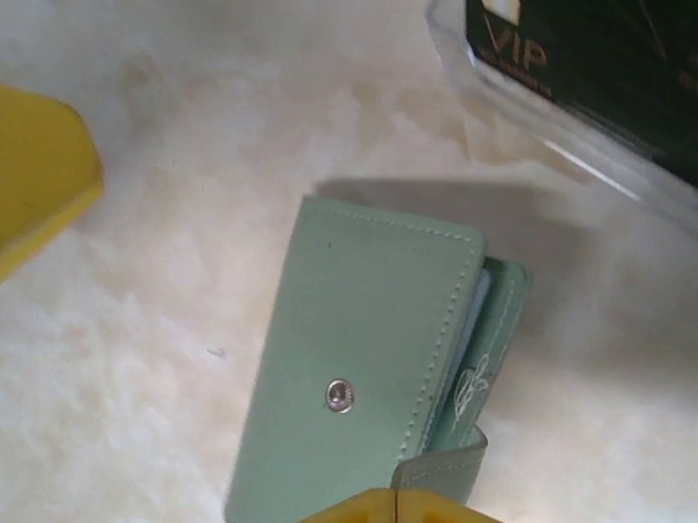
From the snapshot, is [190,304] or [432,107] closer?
[432,107]

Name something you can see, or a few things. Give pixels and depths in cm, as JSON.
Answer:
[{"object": "green card holder", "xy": [366, 369], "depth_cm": 15.0}]

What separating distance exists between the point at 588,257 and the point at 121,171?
17.4cm

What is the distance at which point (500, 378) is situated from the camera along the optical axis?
16.7cm

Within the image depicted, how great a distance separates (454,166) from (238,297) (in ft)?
0.287

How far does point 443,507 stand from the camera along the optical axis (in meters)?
0.079

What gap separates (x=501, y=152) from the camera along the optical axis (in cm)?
17.0

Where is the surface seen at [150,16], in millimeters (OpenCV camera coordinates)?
(-74, -91, 228)

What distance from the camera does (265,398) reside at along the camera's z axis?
17.0 centimetres

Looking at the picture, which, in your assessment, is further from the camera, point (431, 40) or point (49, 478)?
point (49, 478)

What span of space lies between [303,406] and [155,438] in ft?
0.290

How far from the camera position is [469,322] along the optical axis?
0.140m

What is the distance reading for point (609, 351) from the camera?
0.508 ft

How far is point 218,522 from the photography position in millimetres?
206

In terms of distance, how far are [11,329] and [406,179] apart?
0.184 metres

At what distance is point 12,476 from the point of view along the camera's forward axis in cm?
25.0

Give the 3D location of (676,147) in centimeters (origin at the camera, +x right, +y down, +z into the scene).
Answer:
(8.1, -2.8, 13.9)

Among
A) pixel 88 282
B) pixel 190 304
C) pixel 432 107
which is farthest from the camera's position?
pixel 88 282
